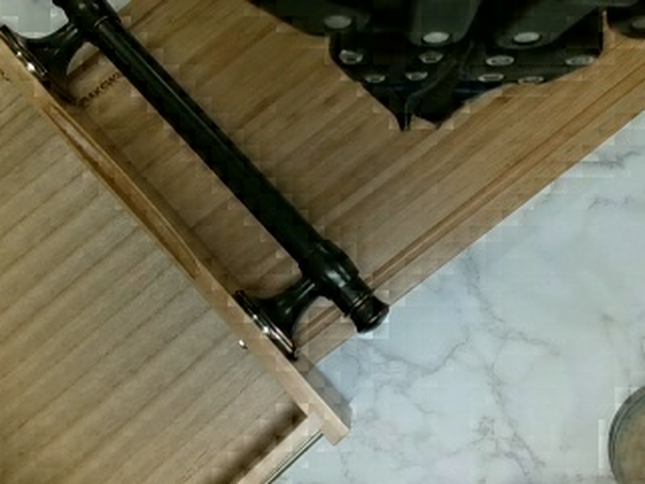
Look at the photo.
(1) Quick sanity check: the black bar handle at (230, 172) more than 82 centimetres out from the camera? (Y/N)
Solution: N
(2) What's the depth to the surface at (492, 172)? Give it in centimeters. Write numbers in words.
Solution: forty-two centimetres
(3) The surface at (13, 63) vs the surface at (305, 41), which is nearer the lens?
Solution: the surface at (13, 63)
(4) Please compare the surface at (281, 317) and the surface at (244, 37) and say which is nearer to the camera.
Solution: the surface at (281, 317)
